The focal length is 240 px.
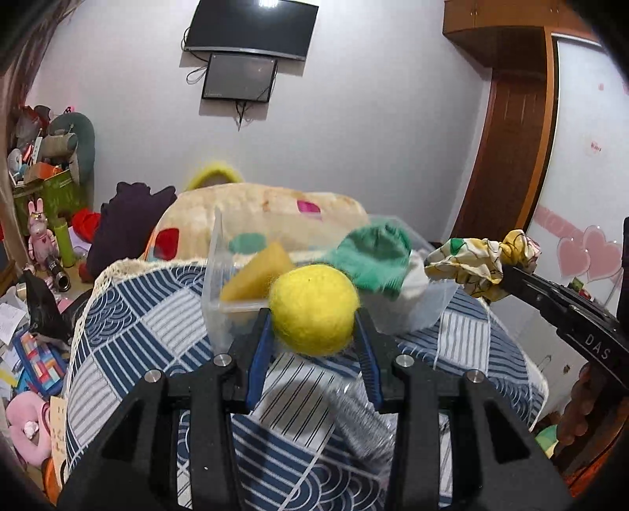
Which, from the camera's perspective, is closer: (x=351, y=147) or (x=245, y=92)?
(x=245, y=92)

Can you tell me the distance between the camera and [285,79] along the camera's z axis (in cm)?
116.0

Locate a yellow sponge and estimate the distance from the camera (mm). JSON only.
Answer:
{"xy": [256, 275], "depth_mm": 175}

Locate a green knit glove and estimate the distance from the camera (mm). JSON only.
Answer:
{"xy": [374, 256], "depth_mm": 208}

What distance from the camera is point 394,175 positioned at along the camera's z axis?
1.722 meters

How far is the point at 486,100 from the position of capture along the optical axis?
4.899ft

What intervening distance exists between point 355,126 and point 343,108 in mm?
149

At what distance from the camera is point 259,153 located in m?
1.365

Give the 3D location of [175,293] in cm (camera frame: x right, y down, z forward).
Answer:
(-16.4, 4.6, 24.7)

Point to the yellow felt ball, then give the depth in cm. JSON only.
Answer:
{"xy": [313, 311], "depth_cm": 10.6}

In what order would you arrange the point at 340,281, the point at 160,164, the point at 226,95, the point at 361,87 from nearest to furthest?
the point at 340,281 → the point at 226,95 → the point at 160,164 → the point at 361,87

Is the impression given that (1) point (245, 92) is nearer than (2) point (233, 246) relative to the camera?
No

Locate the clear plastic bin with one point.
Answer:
[216,290]

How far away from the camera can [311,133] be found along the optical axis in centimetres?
139.1

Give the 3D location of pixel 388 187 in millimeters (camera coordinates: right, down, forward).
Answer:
(568, -518, 1765)

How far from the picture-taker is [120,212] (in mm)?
512

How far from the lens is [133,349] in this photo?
0.172 m

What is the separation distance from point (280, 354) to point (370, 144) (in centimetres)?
163.8

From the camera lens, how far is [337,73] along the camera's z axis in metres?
1.212

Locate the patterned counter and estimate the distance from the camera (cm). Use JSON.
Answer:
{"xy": [130, 315], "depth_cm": 20.4}

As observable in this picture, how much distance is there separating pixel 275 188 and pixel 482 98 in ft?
7.398

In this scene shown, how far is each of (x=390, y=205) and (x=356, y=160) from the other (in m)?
0.496
